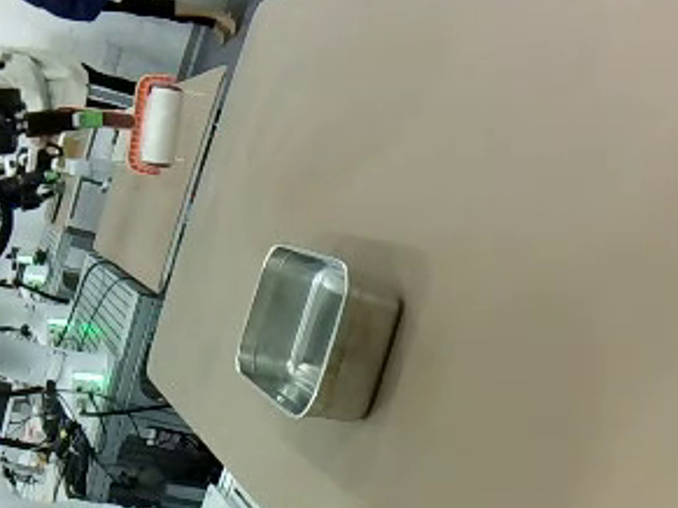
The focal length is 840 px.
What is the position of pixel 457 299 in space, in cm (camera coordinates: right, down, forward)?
(8.4, 3.1, 59.2)

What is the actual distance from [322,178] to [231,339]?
0.750 feet

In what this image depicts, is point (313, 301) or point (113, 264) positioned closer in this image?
point (313, 301)

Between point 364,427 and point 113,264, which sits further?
point 113,264

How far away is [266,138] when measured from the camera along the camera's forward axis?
3.428ft

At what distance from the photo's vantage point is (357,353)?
0.63 meters

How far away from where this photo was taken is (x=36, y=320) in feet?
9.66

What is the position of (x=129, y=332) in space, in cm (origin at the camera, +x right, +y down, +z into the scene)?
(-54.4, 19.7, 214.2)

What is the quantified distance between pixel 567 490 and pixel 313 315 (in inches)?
14.71

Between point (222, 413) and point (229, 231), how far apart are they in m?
0.25

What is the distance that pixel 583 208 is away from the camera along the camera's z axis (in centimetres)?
50.3

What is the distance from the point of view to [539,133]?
1.852 ft

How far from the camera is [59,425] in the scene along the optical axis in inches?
96.75

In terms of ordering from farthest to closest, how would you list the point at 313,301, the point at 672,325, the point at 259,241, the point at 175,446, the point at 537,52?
the point at 175,446
the point at 259,241
the point at 313,301
the point at 537,52
the point at 672,325

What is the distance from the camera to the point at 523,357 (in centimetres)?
51.3

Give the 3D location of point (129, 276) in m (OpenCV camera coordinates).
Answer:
(-0.601, 0.057, 2.381)

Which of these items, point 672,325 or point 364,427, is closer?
point 672,325

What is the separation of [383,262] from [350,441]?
0.493ft

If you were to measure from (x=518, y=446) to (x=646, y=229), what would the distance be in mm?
151

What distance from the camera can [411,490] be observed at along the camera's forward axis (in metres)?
0.57

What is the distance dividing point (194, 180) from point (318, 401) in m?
1.49

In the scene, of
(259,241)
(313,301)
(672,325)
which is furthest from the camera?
(259,241)

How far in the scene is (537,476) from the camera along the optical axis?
470 mm
